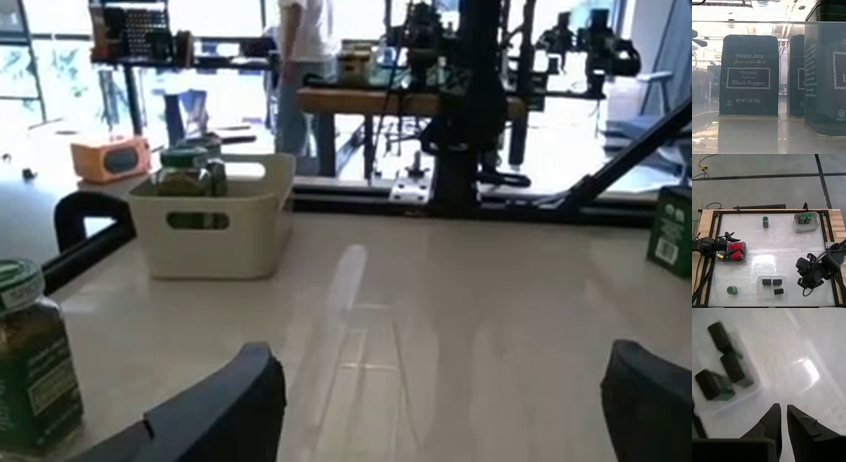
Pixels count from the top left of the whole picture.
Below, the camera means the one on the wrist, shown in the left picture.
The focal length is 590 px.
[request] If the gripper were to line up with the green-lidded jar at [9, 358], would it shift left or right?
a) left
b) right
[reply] a
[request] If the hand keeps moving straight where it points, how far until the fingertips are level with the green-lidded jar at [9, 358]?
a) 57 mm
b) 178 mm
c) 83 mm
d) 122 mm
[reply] b
